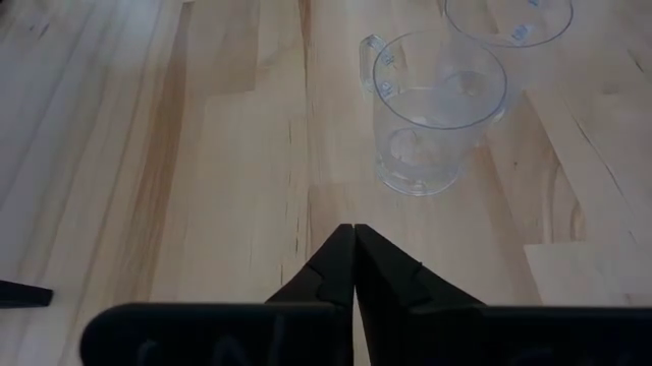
ok so the surface at column 73, row 166 and the surface at column 340, row 297, which one is further away from the camera in this shot
Tell me briefly.
=> The surface at column 73, row 166 is the farther one.
ok so the surface at column 606, row 219 and the surface at column 367, row 302, which one is further away from the camera in this shot
Tell me briefly.
=> The surface at column 606, row 219 is the farther one.
ok so the surface at column 547, row 117 and the surface at column 86, row 320, which one is further away from the camera in this shot
Tell me briefly.
=> The surface at column 547, row 117 is the farther one.
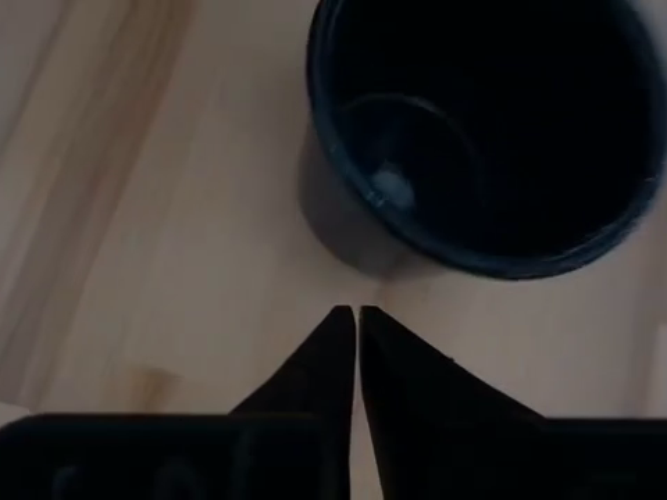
ok so the surface at column 32, row 299 and the surface at column 291, row 409, which one is further away from the camera in this shot
Tell me briefly.
=> The surface at column 32, row 299 is the farther one.
ok so the surface at column 656, row 114 and the surface at column 114, row 393, which one is further away from the camera in this shot
Tell me briefly.
=> The surface at column 114, row 393 is the farther one.
ok so the surface at column 42, row 378 and the surface at column 342, row 334, which one is further away from the camera in this shot
Tell me briefly.
=> The surface at column 42, row 378 is the farther one.
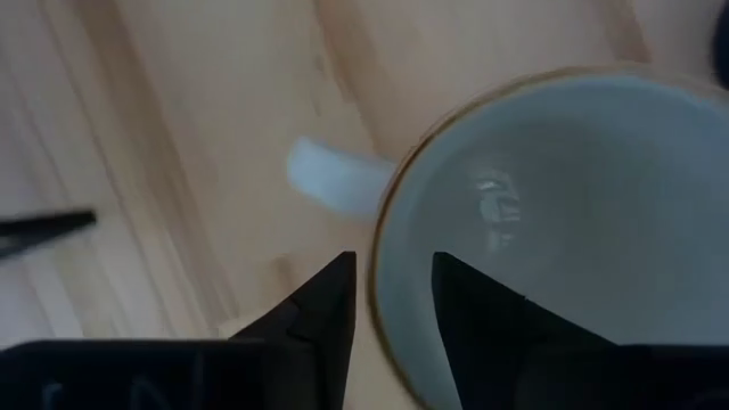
ok so the surface at column 324, row 76 and the surface at column 59, row 207, which one is further away from the camera in this shot
Tell me briefly.
=> The surface at column 59, row 207 is the farther one.
ok so the surface at column 156, row 382 and the surface at column 101, row 271, which one is further away from the camera in this shot
Tell me briefly.
=> The surface at column 101, row 271 is the farther one.
ok so the surface at column 581, row 32 and the surface at column 168, row 80, which one is further away from the camera in this shot
Tell me briefly.
=> The surface at column 168, row 80 is the farther one.
